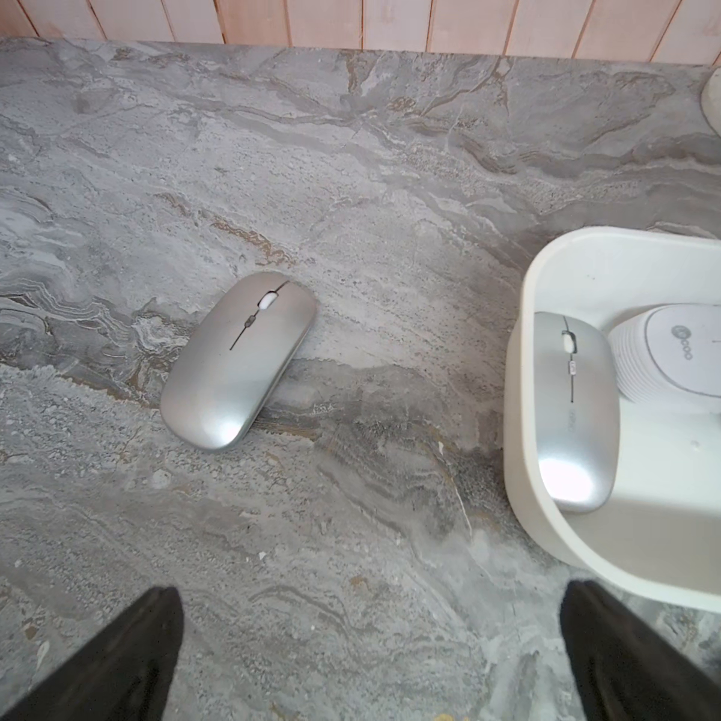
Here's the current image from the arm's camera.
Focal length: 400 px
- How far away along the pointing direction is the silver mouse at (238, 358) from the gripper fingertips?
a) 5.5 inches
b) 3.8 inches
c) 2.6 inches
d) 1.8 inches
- a
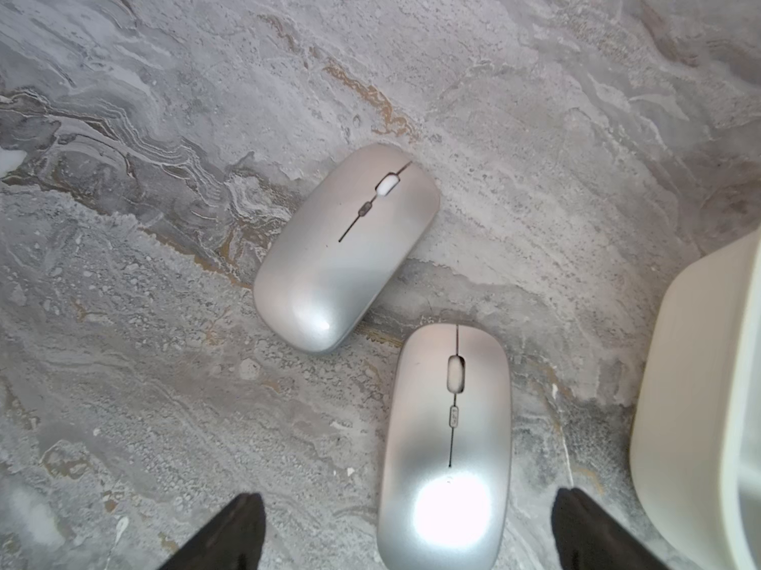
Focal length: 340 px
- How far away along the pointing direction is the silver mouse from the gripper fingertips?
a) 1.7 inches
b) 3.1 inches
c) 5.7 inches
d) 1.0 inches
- a
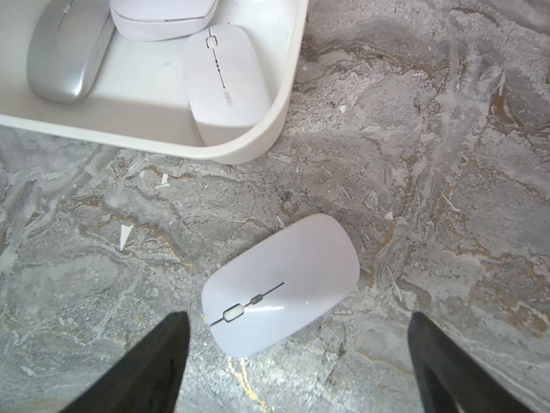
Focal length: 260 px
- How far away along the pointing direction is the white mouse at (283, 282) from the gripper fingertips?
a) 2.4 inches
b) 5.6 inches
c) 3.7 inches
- a
